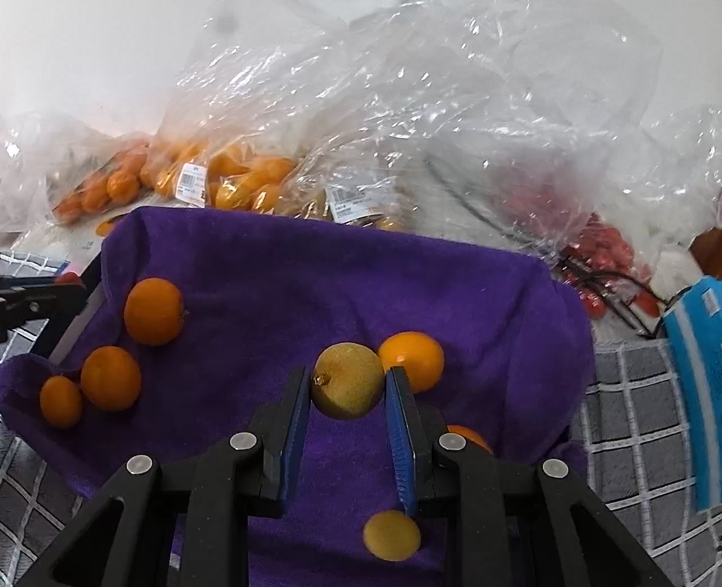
**Please tell me the depth of the spot at (270, 385) as seen from the camera. Reply in plain English.**
The range from the camera to the spot at (270, 385) is 0.184 m.

**Guess how far the spot at (52, 296) is from the lens. Reply in plain English.**
By my estimate, the spot at (52, 296) is 0.127 m from the camera.

**Please tell me whether the spot at (593, 196) or the spot at (386, 128) is farther from the camera. Reply in plain English.**
Comparing how far the spot at (593, 196) and the spot at (386, 128) are from the camera, the farther is the spot at (386, 128).

**Could you estimate how far the spot at (505, 432) is from the camera? Reply in plain English.**
By my estimate, the spot at (505, 432) is 0.159 m from the camera.

**Using depth, how far is the spot at (563, 445) from the spot at (593, 196)? Reply in plain English.**
The estimated distance from the spot at (593, 196) to the spot at (563, 445) is 0.150 m.

